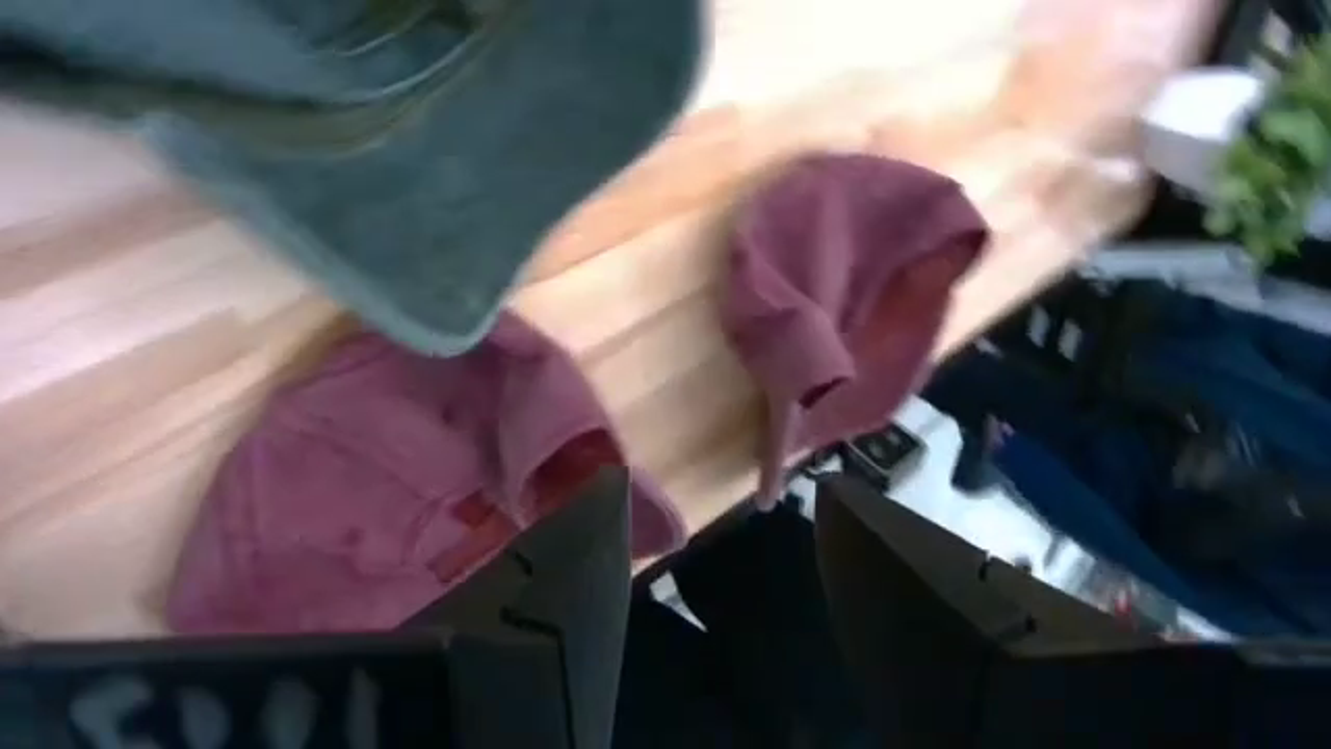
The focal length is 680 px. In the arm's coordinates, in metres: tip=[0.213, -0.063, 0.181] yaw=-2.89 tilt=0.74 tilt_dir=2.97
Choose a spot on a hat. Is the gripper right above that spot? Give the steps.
Hat: at (862, 231)
Spot straight below the gripper: (403, 235)
Error right in the image ≈ 0.241 m
Error up in the image ≈ -0.069 m
Image right, in the arm's axes = (cos(yaw), sin(yaw)) = (cos(-2.89), sin(-2.89)) = (-0.969, -0.249)
Image up, in the arm's axes = (-sin(yaw), cos(yaw)) = (0.249, -0.969)
Move = error right · image right + error up · image up = 0.241 · (-0.969, -0.249) + (-0.069) · (0.249, -0.969) = (-0.251, 0.007) m
Target = tip + move = (0.213, -0.063) + (-0.251, 0.007) = (-0.038, -0.056) m
Length of the move = √((-0.251)² + 0.007²) = 0.251 m
Lined up (within 0.02 m)? 0.251 ≥ 0.02, so no
